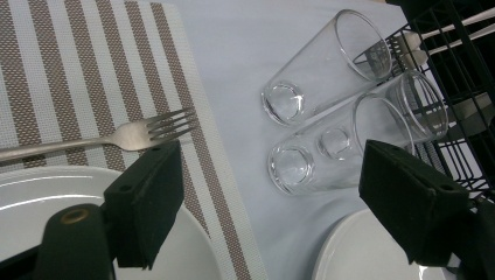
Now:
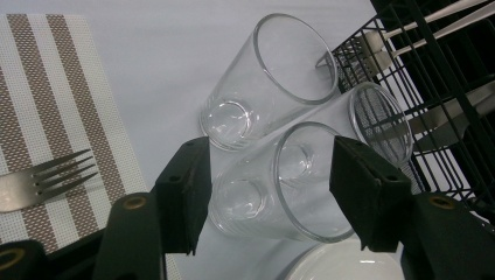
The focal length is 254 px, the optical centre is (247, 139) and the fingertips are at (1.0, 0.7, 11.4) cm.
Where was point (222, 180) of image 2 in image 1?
[278, 147]
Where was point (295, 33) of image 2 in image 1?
[358, 26]
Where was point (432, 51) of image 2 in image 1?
[467, 51]
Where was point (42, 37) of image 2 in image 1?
[147, 20]
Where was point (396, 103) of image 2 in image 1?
[436, 91]
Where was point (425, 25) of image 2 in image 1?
[462, 27]
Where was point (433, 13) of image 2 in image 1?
[466, 18]
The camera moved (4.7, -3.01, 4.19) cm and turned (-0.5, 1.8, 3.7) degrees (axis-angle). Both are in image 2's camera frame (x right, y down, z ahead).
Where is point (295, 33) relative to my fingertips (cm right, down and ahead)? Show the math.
In image 1: (358, 26)
Lens distortion: small
Corrected for the turn = (358, 26) rotated by (0.5, -1.8, -3.7) degrees = (342, 18)
Disparity in x = 342 − 295 = 47 px
Pixels from centre = 342 − 247 = 95 px
Depth = (focal length × move right − pixels from centre × move ahead) ÷ disparity = (254 × 4.7 − 95 × 4.19) ÷ 47 = (1193.8 − 398.05) ÷ 47 = 795.75 ÷ 47 = 16.9 cm
Right of the camera = (x − centre x) × depth ÷ focal length = (295 − 247) × 16.9 ÷ 254 = 3.2 cm
Down from the camera = (y − centre y) × depth ÷ focal length = (33 − 139) × 16.9 ÷ 254 = -7.1 cm
From the fingertips = (right, down, depth) − fingertips = (3.2, -7.1, 16.9) − (1.0, 0.7, 11.4) = (2.2, -7.8, 5.5) cm
Between the fingers? no
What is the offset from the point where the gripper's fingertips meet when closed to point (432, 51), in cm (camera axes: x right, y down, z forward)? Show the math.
In image 1: (467, 51)
Lens distortion: small
Corrected for the turn = (467, 51) rotated by (0.5, -1.8, -3.7) degrees = (448, 37)
Disparity in x = 448 − 432 = 16 px
Pixels from centre = 448 − 247 = 201 px
Depth = (focal length × move right − pixels from centre × move ahead) ÷ disparity = (254 × 4.7 − 201 × 4.19) ÷ 16 = (1193.8 − 842.19) ÷ 16 = 351.61 ÷ 16 = 22.0 cm
Right of the camera ≈ 16.1 cm
Down from the camera ≈ -7.8 cm
From the fingertips = (right, down, depth) − fingertips = (16.1, -7.8, 22.0) − (1.0, 0.7, 11.4) = (15.1, -8.5, 10.6) cm
Between the fingers? no
